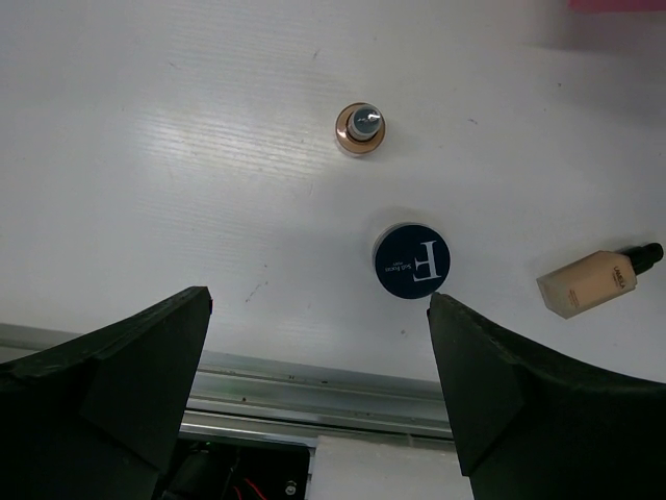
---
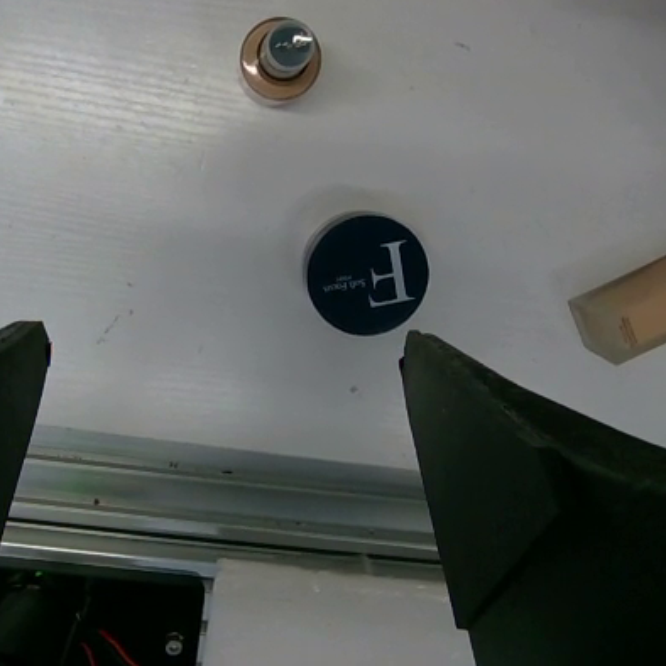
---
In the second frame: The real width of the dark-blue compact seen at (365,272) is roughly 6.4cm.
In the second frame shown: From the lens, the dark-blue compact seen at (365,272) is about 33.9cm away.
